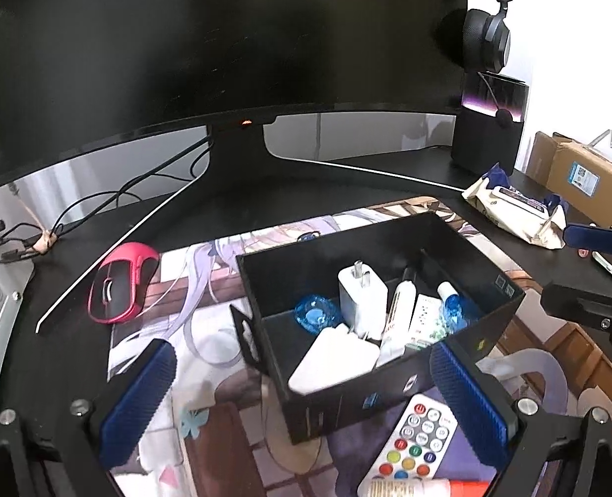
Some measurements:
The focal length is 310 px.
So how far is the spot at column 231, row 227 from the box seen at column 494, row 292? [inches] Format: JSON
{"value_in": 11.8}
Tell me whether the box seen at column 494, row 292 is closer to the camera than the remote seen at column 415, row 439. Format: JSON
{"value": false}
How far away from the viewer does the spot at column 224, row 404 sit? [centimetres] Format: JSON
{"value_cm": 19.1}
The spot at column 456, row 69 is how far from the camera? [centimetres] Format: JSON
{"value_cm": 33.0}
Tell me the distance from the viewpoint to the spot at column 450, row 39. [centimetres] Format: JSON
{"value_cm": 30.1}
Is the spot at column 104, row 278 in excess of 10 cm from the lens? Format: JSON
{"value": true}
